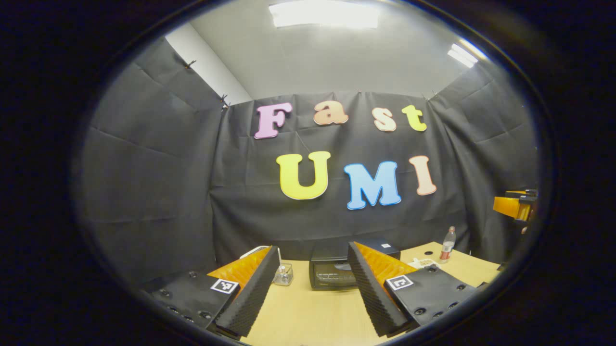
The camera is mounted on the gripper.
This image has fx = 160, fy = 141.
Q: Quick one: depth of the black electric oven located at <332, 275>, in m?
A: 0.486 m
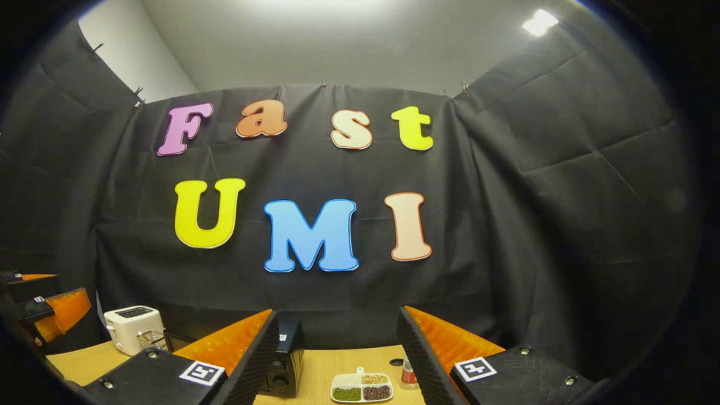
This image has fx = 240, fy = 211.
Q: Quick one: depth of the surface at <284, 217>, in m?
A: 0.815 m
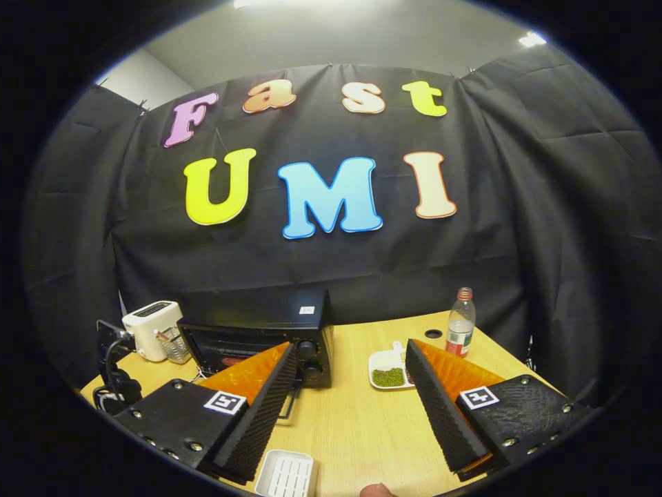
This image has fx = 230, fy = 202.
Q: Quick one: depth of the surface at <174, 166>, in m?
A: 0.724 m
